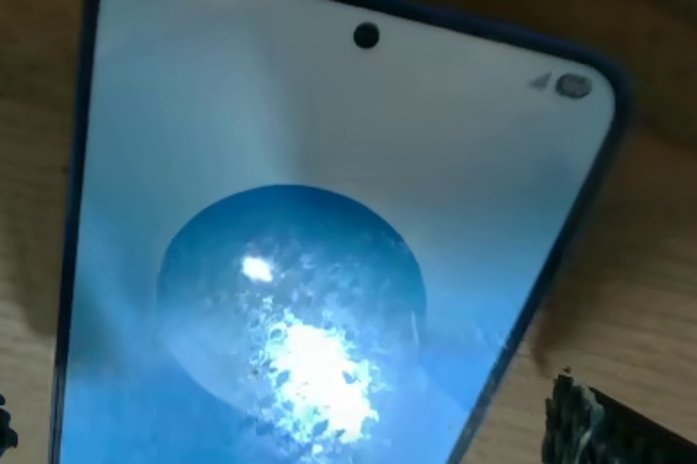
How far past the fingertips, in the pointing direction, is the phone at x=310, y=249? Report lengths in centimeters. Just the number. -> 0.8
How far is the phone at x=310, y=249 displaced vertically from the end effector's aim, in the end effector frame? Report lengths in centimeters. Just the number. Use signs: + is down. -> -2.8
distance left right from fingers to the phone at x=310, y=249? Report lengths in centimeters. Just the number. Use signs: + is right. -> 0.6
